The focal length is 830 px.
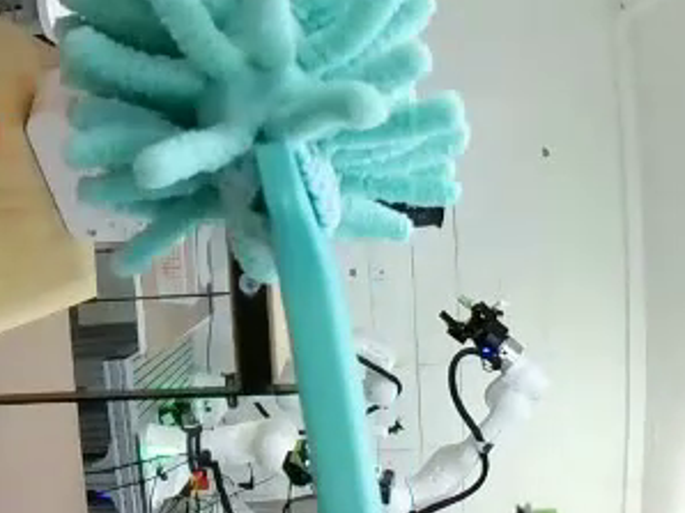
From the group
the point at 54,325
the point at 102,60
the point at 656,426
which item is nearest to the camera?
the point at 102,60

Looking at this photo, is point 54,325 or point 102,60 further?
point 54,325

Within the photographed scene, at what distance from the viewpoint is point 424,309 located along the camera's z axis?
12.303ft

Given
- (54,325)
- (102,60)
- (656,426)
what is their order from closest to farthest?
1. (102,60)
2. (54,325)
3. (656,426)

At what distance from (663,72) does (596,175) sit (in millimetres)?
638

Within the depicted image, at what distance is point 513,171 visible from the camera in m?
3.687

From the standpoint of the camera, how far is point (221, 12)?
0.421 ft

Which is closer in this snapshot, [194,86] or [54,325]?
[194,86]

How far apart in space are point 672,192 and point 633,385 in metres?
0.982

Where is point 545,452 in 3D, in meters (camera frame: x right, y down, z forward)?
(0.974, 0.905, 3.774)

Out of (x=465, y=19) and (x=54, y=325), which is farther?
(x=465, y=19)

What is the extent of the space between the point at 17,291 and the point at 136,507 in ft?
5.352

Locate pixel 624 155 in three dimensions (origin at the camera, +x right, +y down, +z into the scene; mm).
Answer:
(1290, -474, 3649)

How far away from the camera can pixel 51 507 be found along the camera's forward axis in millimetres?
936

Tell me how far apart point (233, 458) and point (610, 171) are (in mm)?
2343

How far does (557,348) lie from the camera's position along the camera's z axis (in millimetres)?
3738

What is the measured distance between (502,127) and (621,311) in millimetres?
1002

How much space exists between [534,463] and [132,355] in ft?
7.872

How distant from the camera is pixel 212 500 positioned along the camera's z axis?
264.9cm

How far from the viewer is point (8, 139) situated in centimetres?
49.0

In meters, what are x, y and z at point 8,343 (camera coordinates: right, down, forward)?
(-0.366, 0.093, 0.856)

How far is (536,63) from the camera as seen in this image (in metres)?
3.637

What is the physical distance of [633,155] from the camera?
3.629 meters
